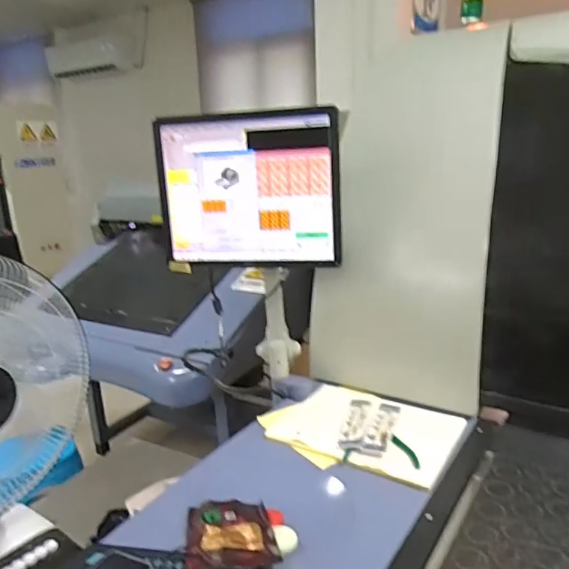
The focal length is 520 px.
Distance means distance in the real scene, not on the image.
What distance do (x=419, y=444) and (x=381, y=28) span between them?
1471 millimetres

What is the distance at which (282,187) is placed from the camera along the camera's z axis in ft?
3.28

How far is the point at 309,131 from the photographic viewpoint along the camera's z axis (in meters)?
0.96

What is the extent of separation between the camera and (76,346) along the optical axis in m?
1.05

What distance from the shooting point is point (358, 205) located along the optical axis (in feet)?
3.53

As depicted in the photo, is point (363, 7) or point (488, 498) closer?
point (488, 498)

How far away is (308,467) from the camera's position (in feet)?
2.85

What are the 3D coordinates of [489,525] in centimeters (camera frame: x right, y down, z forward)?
(28.7, 33.8, 71.5)

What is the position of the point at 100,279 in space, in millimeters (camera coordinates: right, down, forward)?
(-814, -23, 2287)

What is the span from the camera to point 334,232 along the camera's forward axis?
0.99 meters

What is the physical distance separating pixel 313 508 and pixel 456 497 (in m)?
0.22

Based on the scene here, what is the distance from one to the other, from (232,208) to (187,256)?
146mm

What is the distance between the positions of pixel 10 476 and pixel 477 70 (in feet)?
3.92

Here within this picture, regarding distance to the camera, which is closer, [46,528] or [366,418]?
[366,418]

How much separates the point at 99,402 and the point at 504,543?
209.1cm

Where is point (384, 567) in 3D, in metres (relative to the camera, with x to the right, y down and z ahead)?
(0.129, 0.363, 0.654)

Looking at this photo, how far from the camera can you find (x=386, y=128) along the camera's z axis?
3.343 ft

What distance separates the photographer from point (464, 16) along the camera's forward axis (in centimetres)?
160.1

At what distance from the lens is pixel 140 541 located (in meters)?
0.70

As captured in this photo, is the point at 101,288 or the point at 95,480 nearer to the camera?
the point at 95,480

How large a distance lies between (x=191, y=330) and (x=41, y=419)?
82.6cm

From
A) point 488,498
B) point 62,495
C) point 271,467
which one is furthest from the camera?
point 62,495

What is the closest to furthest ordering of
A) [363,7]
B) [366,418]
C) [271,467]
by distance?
[271,467], [366,418], [363,7]
